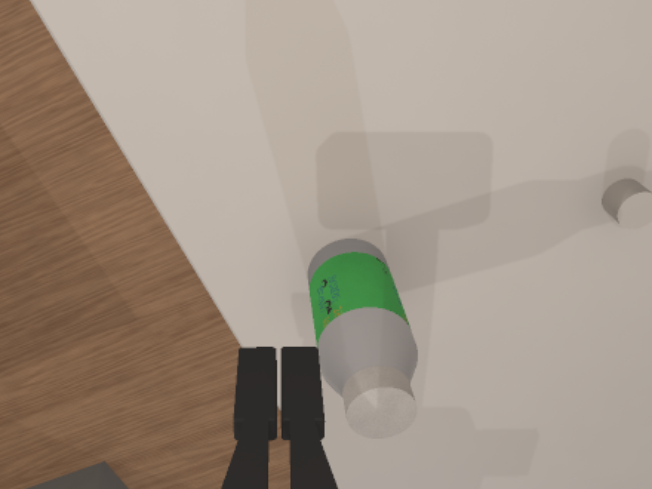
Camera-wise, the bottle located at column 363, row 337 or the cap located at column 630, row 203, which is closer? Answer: The bottle, by the look of it.
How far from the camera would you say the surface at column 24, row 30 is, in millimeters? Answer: Depth: 987 millimeters.
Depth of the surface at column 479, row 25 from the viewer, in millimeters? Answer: 293 millimeters.
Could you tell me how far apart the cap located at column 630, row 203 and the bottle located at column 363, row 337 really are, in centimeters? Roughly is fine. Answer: approx 16 centimeters
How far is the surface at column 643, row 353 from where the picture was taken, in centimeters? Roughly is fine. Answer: Around 41 centimeters.
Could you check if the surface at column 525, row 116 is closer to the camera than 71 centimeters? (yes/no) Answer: yes
